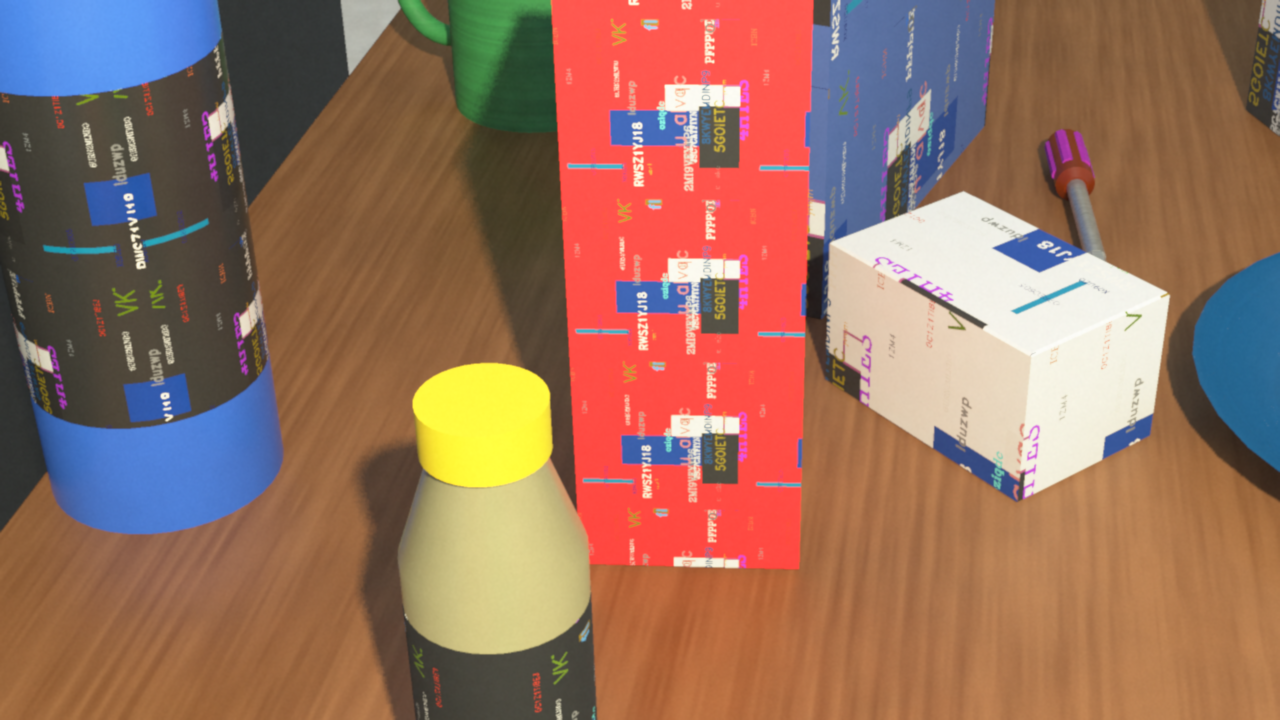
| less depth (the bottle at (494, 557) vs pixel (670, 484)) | the bottle at (494, 557) |
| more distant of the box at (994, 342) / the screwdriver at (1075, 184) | the screwdriver |
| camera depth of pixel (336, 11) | 131.3 centimeters |
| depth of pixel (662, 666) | 54.1 centimeters |
